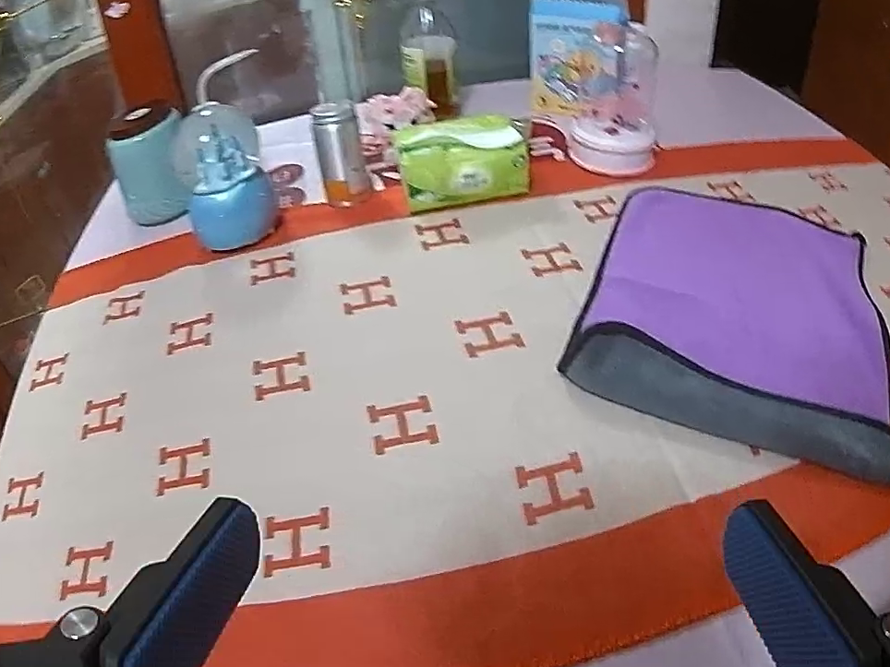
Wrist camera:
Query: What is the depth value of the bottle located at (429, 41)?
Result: ~688 mm
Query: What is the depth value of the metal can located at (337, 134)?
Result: ~570 mm
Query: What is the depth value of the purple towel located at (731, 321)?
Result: ~470 mm
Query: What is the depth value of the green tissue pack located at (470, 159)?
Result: ~574 mm
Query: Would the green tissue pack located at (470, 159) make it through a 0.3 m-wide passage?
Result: Yes
